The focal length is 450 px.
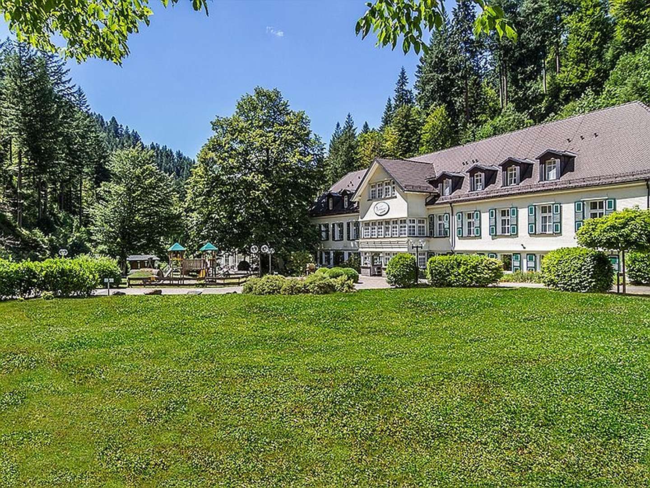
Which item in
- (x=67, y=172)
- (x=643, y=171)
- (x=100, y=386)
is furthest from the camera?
(x=67, y=172)

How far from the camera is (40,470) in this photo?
4984 mm

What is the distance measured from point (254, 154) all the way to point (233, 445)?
30942 mm

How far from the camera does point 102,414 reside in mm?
6352

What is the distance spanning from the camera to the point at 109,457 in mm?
5266

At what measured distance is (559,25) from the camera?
54562mm

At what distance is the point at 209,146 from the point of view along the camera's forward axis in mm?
34688

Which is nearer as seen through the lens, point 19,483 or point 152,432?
point 19,483

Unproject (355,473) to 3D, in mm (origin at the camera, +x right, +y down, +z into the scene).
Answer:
(327, 2496, 4945)

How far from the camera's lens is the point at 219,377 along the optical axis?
766 cm

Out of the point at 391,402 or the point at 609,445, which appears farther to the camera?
the point at 391,402

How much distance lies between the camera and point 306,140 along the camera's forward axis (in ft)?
119

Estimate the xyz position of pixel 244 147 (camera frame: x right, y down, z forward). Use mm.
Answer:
(-6158, -7400, 34688)

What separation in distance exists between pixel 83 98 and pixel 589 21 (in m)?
75.3

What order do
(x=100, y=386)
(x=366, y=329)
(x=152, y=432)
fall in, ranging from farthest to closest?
(x=366, y=329), (x=100, y=386), (x=152, y=432)

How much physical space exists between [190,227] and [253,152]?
7.43m

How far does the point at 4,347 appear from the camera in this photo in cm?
936

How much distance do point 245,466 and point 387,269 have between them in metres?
15.4

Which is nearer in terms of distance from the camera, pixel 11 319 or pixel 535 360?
pixel 535 360

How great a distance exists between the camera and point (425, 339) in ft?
31.5

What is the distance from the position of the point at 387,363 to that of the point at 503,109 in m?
52.5

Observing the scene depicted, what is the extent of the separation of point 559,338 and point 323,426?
5.92 metres

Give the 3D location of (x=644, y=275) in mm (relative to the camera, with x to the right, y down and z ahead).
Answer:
(13169, 1292, 18688)
